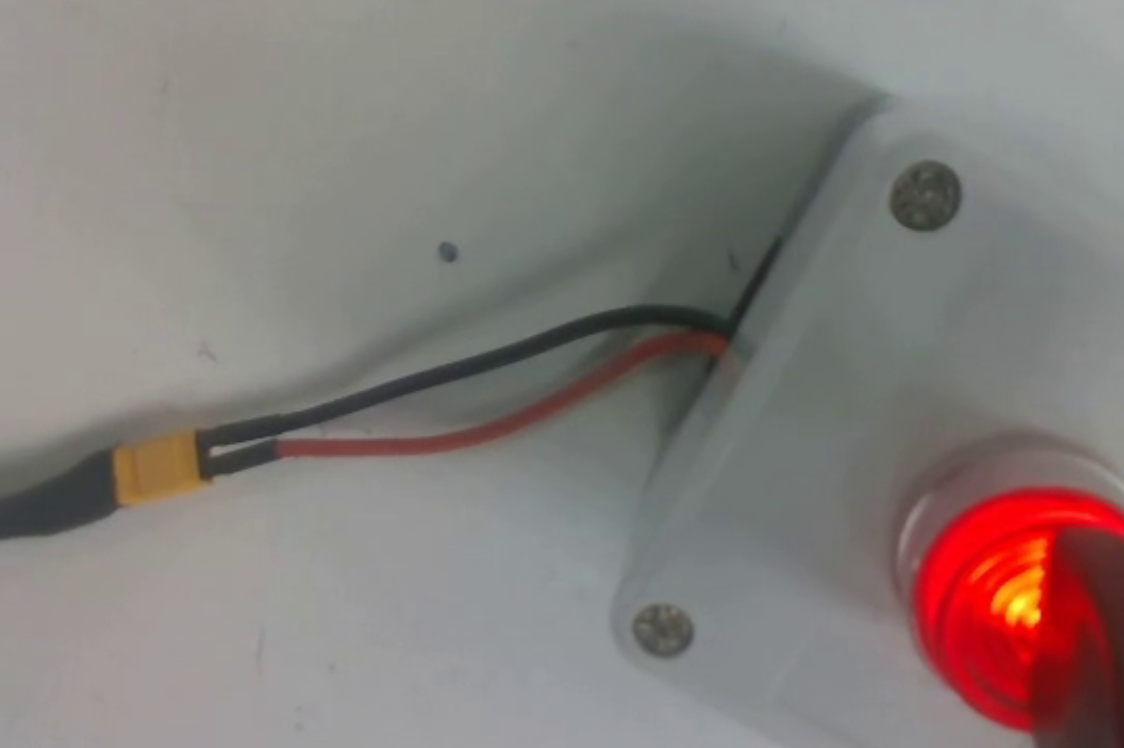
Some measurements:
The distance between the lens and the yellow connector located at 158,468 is 21.3 centimetres.
